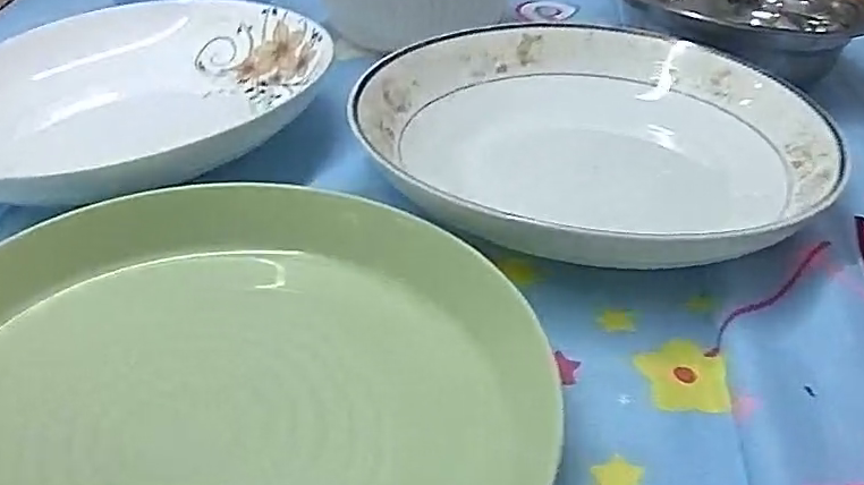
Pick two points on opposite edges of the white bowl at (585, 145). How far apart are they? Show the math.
Real size ~ 17.4 cm
Edge pixels: (350, 111), (845, 181)
Size in the image = sqrt((845 - 350)**2 + (181 - 111)**2) = 500 px
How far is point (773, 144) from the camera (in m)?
0.32
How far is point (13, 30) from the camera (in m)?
0.46
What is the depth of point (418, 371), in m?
0.22
